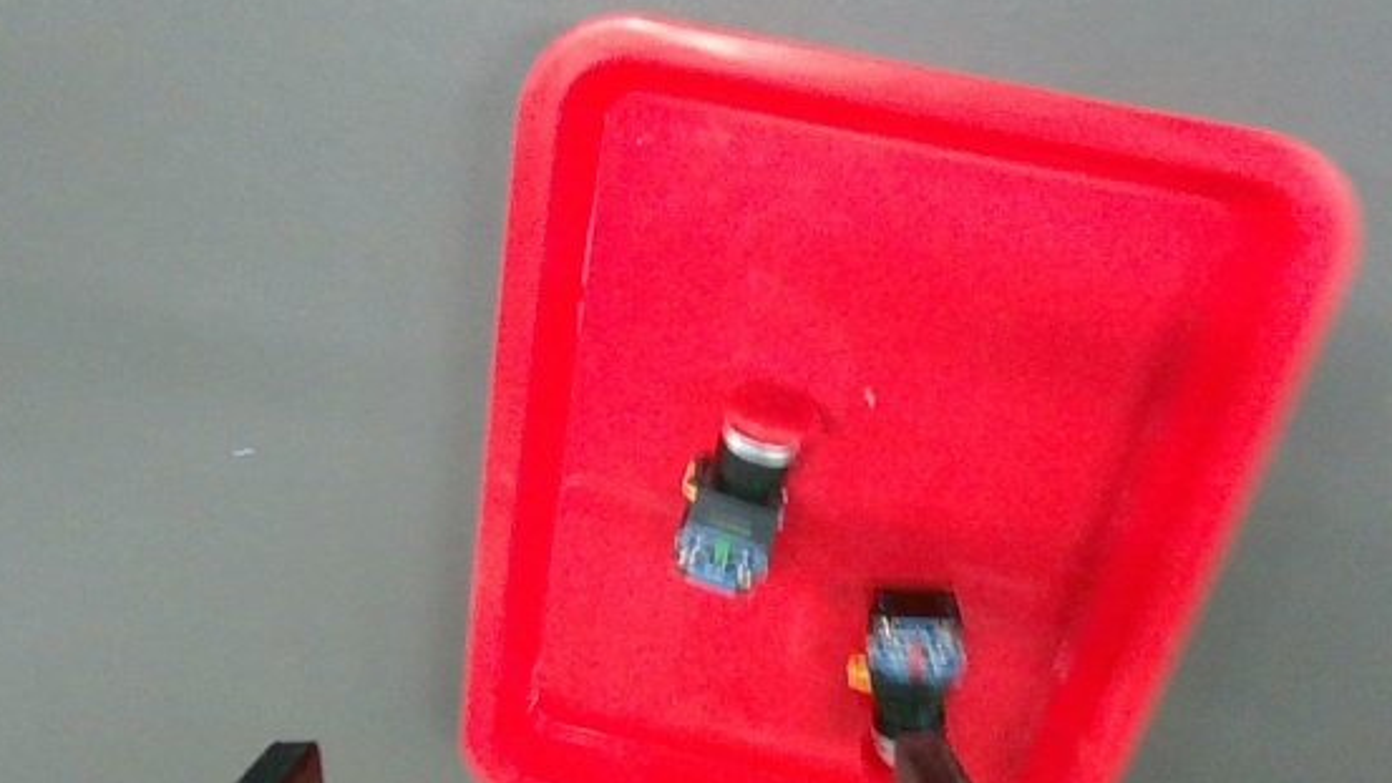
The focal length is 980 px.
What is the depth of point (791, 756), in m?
0.43
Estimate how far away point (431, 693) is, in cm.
45.4
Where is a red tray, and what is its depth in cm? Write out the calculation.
Position in the image: (615, 321)
Edges: (489, 406), (1223, 545)
Apparent size = √((1223 − 489)² + (545 − 406)²) = 747 px
True size ≈ 26.8 cm
Distance = focal length × true size / apparent size = 980 × 26.8 / 747 = 35.2 cm
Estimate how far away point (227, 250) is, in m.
0.38
